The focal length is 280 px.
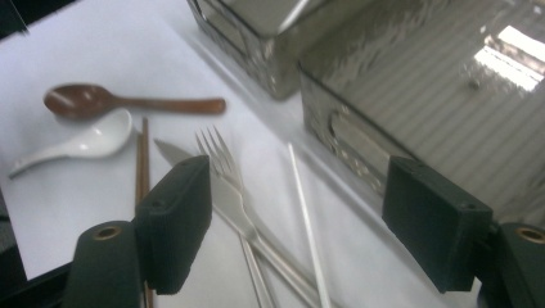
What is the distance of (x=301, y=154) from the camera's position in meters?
0.232

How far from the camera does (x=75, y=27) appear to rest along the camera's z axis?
0.341m

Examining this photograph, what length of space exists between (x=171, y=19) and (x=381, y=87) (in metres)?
0.248

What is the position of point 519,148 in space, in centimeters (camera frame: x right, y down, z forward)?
(18.8, -0.4, 21.0)

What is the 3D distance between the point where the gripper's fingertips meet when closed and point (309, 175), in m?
0.114

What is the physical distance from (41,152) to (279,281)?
0.247 metres

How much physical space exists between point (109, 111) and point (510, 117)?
357 millimetres

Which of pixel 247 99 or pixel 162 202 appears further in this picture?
pixel 247 99

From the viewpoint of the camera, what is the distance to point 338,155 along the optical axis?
0.219 metres

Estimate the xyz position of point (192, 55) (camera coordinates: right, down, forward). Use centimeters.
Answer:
(-8.5, -10.4, 29.6)

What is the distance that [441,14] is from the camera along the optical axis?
272 millimetres

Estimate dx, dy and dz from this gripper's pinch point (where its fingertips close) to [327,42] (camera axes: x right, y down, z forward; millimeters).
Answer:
(28, -80, 72)

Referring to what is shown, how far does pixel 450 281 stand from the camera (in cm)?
7.0

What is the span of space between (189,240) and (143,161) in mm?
197

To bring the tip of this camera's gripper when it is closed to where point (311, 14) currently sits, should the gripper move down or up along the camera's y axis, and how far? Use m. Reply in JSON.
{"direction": "up", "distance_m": 0.103}

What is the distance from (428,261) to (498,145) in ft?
0.630

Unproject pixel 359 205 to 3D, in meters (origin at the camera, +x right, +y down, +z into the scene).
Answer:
(0.065, 0.039, 0.208)

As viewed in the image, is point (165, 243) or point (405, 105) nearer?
point (165, 243)

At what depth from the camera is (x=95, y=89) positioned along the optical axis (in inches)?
10.85

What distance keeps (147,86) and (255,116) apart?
0.123 metres

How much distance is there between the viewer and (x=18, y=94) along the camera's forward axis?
30.5 centimetres

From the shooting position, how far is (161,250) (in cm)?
6.6

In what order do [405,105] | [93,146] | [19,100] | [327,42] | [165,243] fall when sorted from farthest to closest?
[19,100] > [93,146] > [405,105] > [327,42] > [165,243]

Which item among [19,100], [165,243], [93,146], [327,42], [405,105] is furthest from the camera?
[19,100]

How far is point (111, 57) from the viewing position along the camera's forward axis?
312 millimetres

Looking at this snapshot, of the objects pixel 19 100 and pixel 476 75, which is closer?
pixel 476 75

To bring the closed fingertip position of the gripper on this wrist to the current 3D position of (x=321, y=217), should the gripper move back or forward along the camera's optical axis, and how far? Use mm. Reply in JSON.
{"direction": "forward", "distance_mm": 96}
